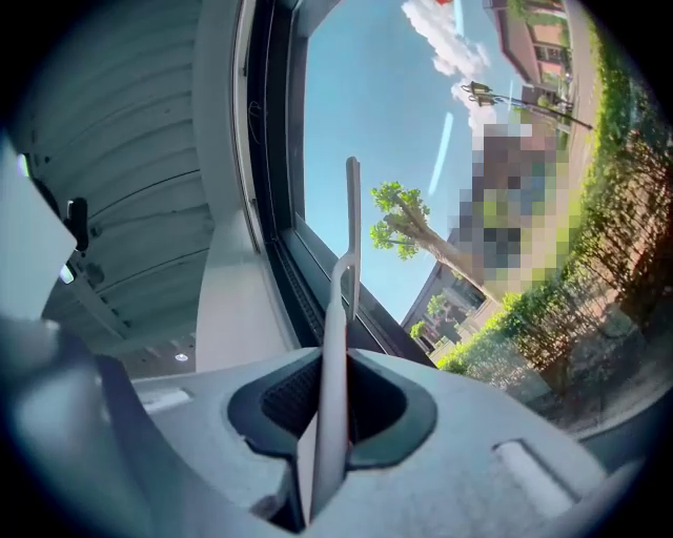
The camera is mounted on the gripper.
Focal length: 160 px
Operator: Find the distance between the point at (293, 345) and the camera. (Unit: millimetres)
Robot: It's about 310 millimeters away.
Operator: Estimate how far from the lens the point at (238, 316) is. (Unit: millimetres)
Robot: The depth is 349 millimeters.
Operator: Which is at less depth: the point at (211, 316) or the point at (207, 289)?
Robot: The point at (211, 316) is the nearer one.
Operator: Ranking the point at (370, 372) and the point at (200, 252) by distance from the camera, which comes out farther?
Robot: The point at (200, 252) is deeper.
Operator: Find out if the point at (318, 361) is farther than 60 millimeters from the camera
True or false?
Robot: True
